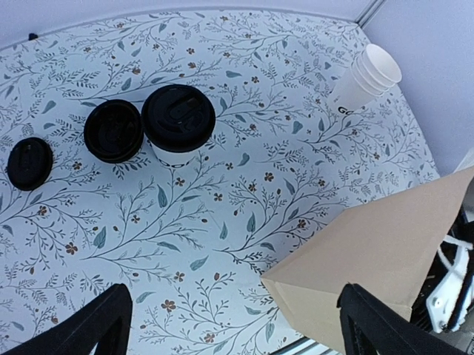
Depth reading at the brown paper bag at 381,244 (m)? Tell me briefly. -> Looks like 0.218 m.
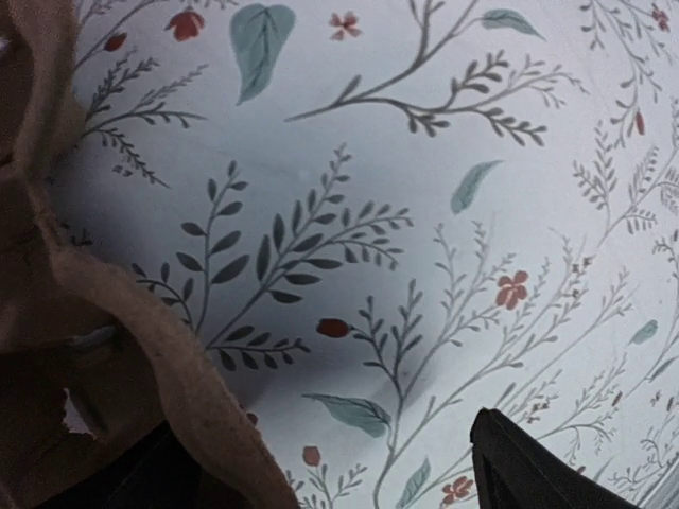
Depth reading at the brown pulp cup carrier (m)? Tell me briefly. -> Looks like 0.101 m.
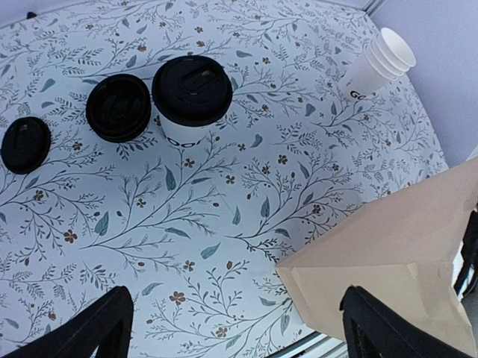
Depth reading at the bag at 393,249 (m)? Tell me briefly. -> Looks like 0.161 m.
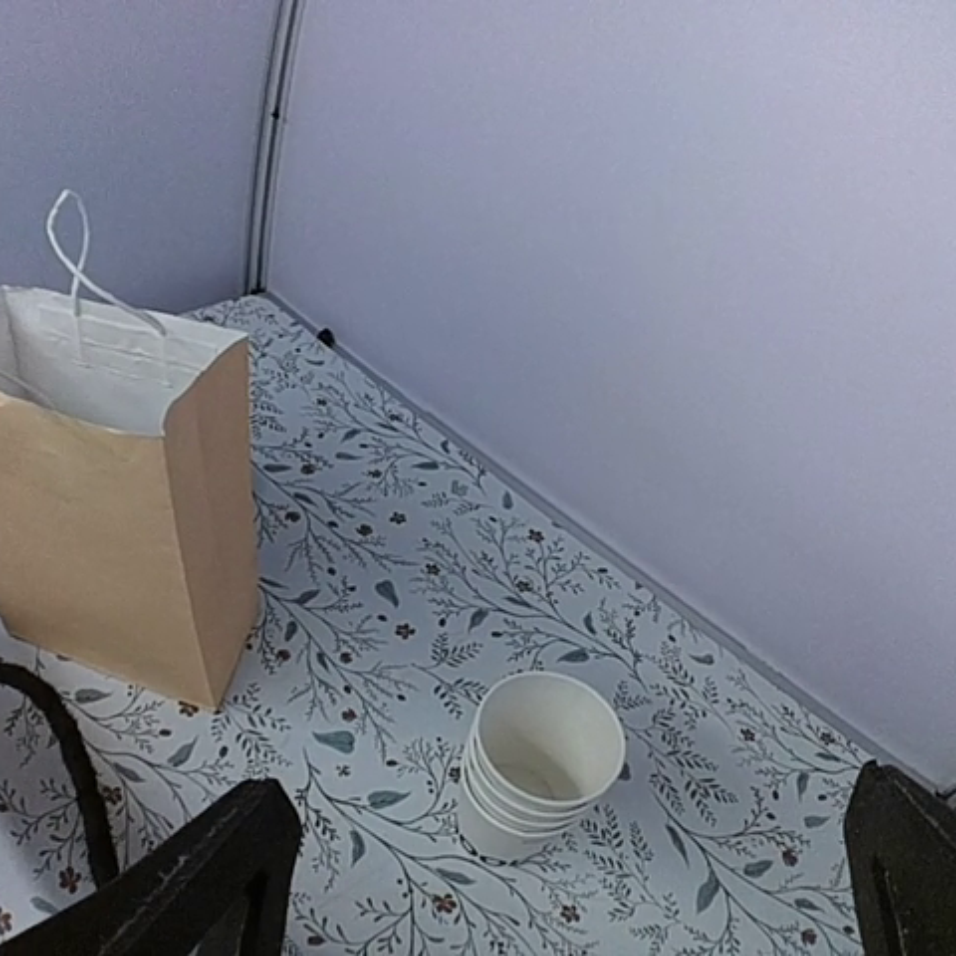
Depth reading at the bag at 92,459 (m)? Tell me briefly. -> Looks like 0.303 m.
